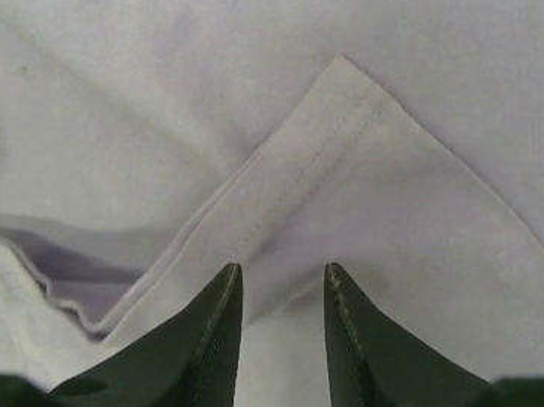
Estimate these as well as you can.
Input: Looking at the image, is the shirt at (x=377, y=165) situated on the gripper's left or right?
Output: Right
